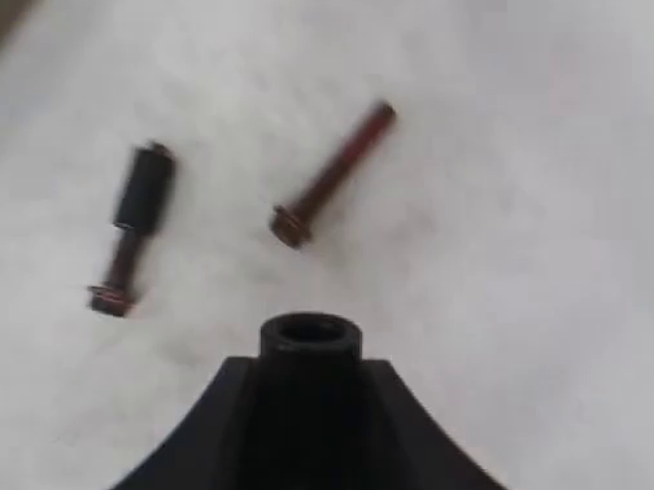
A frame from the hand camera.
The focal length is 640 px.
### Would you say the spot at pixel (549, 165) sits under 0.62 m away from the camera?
Yes.

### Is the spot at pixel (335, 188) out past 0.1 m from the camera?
Yes.

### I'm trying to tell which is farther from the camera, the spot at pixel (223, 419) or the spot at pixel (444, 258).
The spot at pixel (444, 258).

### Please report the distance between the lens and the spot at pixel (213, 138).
Approx. 0.273 m.

